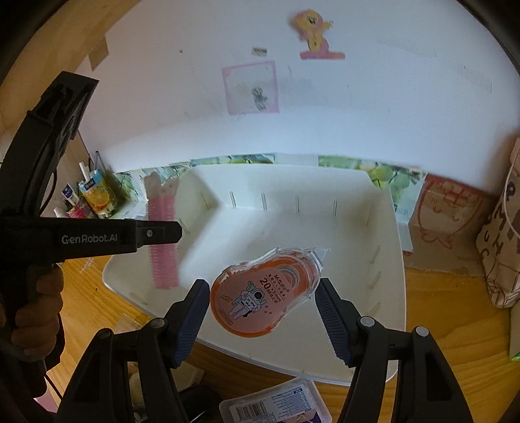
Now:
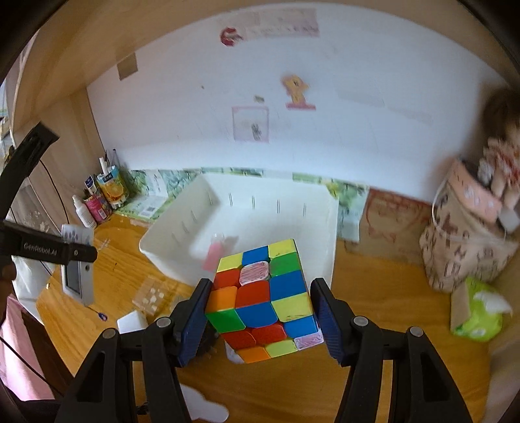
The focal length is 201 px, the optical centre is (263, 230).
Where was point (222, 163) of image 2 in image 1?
[217, 151]
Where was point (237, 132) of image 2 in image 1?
[232, 102]
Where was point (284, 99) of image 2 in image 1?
[296, 47]
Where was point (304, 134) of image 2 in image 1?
[331, 96]
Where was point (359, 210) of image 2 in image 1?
[410, 205]
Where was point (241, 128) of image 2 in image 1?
[237, 96]
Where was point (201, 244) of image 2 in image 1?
[193, 264]
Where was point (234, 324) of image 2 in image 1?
moved
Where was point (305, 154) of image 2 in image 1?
[334, 126]
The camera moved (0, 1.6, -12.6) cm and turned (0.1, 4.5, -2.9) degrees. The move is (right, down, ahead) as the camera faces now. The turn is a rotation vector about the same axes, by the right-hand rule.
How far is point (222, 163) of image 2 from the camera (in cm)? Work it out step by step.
Same point in image 1: (217, 151)
Lens distortion: too large to triangulate
Depth by eye ≈ 40.5 cm
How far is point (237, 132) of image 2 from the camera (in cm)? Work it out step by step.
Same point in image 1: (232, 102)
Lens distortion: too large to triangulate
Depth by eye ≈ 34.6 cm
